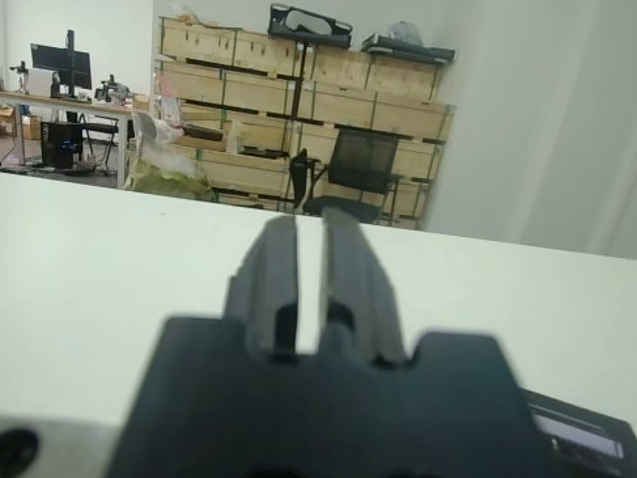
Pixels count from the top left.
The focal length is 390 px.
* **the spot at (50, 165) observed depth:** 10.8 ft.
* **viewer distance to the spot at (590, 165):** 7.4 ft.
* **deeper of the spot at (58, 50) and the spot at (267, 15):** The spot at (58, 50).
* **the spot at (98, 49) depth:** 10.5 ft.
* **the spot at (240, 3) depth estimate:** 8.3 ft.
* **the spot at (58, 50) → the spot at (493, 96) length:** 10.4 ft.
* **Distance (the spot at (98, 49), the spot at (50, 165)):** 3.5 ft.
